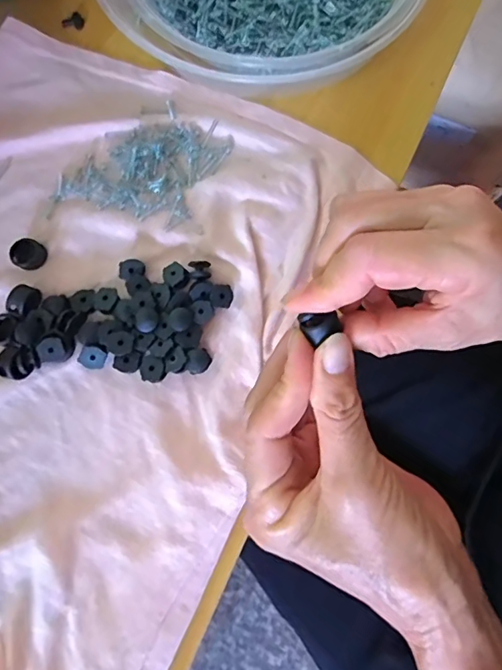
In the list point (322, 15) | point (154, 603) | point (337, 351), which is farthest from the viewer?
point (322, 15)

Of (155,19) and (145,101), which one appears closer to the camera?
(155,19)

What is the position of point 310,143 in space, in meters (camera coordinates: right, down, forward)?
(0.038, -0.126, 0.301)

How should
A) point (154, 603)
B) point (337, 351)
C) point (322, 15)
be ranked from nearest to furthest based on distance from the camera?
point (337, 351)
point (154, 603)
point (322, 15)

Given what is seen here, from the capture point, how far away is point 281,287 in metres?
0.29

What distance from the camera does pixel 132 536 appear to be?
274 millimetres

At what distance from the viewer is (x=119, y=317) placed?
0.28 metres

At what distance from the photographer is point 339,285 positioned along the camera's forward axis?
0.622ft

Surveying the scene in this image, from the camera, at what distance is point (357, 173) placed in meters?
0.30

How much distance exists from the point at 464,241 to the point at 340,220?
0.05 meters

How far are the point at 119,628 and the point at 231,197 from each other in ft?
0.74

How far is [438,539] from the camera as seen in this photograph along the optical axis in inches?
8.25

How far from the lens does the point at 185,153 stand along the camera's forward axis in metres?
0.30

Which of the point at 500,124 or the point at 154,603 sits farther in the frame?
the point at 500,124

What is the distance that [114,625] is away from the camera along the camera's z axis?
0.876 feet

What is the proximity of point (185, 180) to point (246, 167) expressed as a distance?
0.04 m

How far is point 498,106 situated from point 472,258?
46.6 cm

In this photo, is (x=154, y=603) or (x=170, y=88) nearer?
(x=154, y=603)

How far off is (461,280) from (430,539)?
10.4cm

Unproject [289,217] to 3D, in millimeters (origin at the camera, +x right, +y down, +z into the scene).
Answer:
(24, -74, 293)

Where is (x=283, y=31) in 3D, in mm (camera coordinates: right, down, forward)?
(21, -207, 301)

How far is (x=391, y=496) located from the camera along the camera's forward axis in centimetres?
20.3

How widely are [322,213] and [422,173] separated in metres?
0.54
